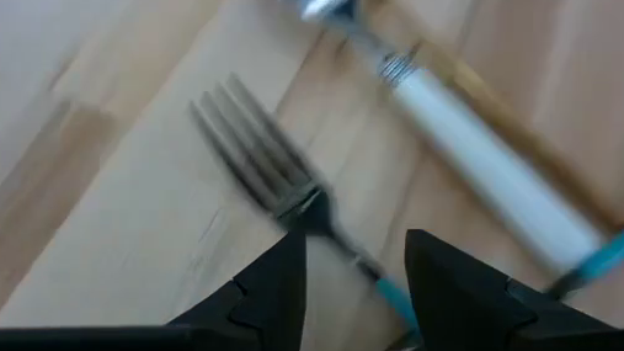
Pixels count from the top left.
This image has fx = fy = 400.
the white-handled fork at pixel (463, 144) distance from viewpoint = 0.128 meters
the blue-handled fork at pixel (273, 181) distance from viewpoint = 0.132 meters
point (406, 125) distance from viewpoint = 0.142 meters
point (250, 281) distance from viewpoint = 0.074 meters
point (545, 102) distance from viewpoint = 0.144 meters
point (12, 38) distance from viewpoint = 0.160 meters
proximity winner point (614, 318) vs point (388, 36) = Point (614, 318)
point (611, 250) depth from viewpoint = 0.118 meters
